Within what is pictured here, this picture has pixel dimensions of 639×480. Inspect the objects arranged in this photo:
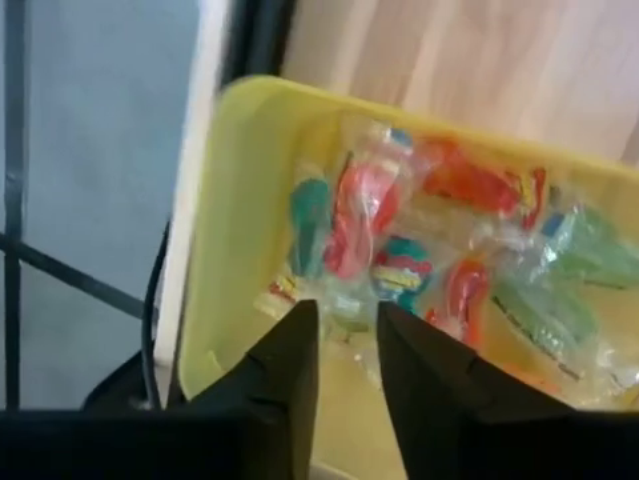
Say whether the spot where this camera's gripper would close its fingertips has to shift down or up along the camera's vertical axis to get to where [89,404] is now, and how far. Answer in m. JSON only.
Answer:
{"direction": "down", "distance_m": 0.076}

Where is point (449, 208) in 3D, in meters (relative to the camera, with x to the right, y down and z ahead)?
(0.051, -0.012, 0.173)

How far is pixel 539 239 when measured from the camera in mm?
165

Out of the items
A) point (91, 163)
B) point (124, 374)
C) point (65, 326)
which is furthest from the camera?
point (65, 326)

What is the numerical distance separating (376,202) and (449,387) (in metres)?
0.112

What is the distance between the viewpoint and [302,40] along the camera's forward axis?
176 millimetres

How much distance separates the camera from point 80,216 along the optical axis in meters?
1.291

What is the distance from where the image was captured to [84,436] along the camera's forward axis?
0.034m

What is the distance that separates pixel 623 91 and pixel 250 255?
0.486 ft

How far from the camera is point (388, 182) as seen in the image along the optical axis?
0.559 ft

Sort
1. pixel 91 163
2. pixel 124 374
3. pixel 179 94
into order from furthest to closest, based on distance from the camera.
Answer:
pixel 91 163 → pixel 179 94 → pixel 124 374

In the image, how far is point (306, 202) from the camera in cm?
18.9

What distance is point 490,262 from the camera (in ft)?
0.548

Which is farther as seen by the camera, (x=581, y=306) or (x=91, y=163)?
(x=91, y=163)

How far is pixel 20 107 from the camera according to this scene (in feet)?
4.048

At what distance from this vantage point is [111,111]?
115.0 cm

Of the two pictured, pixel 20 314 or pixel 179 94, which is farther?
pixel 20 314

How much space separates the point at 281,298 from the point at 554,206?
11.7 centimetres

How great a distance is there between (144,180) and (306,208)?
3.663 ft

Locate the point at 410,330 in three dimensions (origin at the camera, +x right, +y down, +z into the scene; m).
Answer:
(0.018, 0.018, 0.087)

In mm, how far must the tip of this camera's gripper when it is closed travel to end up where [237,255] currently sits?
70

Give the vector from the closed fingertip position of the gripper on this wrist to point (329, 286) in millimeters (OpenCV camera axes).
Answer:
(-4, 0, 77)

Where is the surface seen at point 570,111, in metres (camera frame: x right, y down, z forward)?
(0.091, -0.047, 0.158)

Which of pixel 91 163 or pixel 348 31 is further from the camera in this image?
pixel 91 163

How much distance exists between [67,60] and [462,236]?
1.314m

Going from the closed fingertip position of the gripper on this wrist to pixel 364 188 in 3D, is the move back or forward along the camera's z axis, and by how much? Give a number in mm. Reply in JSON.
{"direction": "forward", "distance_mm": 62}

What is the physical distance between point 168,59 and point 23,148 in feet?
1.936
